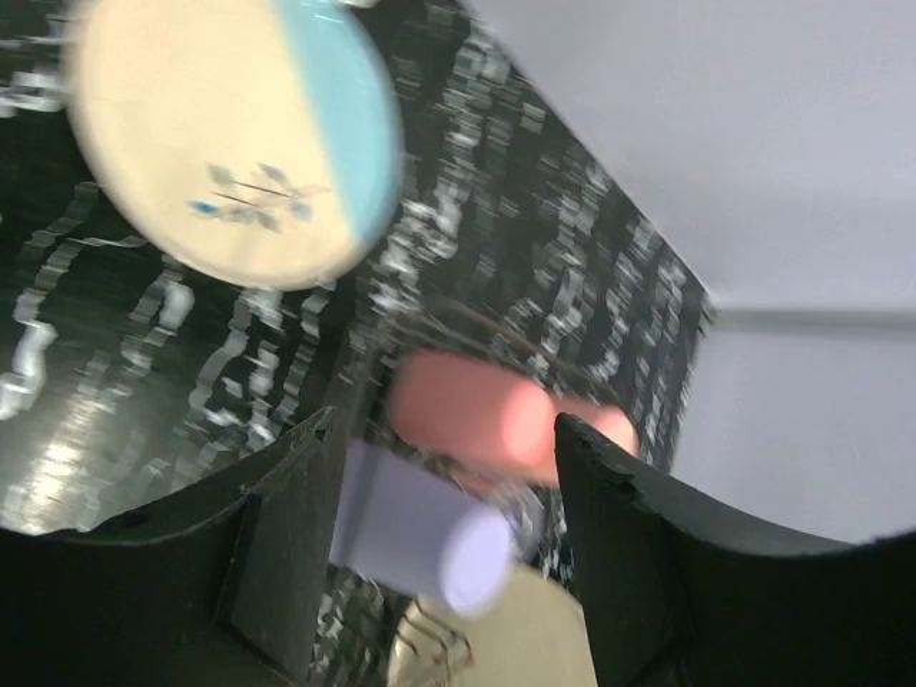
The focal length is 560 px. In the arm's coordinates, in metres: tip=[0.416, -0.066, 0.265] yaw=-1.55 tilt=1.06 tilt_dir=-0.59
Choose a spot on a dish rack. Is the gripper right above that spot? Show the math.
Dish rack: pixel (361, 614)
Where the gripper would land: (147, 357)
Error right in the image ≈ 0.155 m
Error up in the image ≈ -0.218 m
Image right, in the arm's axes = (cos(yaw), sin(yaw)) = (cos(-1.55), sin(-1.55)) = (0.021, -1.000)
Image up, in the arm's axes = (-sin(yaw), cos(yaw)) = (1.000, 0.021)
Move = error right × image right + error up × image up = 0.155 × (0.021, -1.000) + (-0.218) × (1.000, 0.021) = (-0.215, -0.160) m
New position = tip + move = (0.416, -0.066) + (-0.215, -0.160) = (0.201, -0.226) m
Length of the move = √((-0.215)² + (-0.160)²) = 0.268 m
Lined up (within 0.02 m)? 0.268 ≥ 0.02, so no
